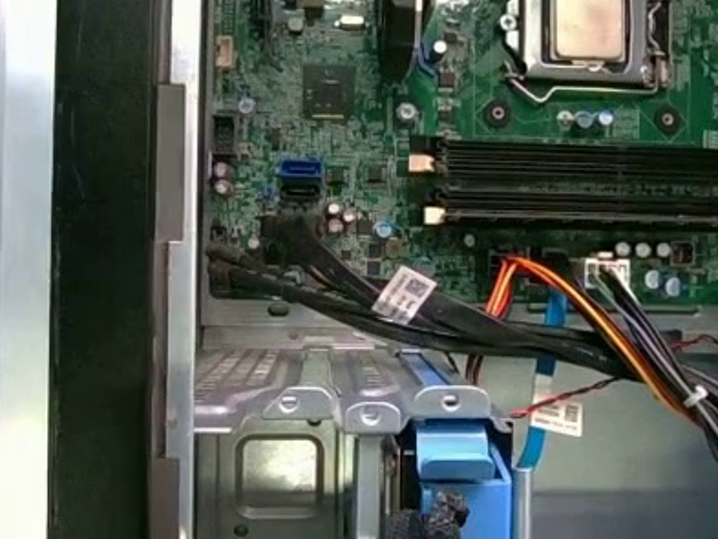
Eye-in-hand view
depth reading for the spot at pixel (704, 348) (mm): 316
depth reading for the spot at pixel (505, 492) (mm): 165
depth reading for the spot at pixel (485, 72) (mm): 303
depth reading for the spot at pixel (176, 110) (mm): 147
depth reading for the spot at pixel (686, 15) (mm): 308
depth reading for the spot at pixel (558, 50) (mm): 299
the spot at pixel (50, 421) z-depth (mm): 141
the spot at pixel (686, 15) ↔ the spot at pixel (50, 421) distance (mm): 297
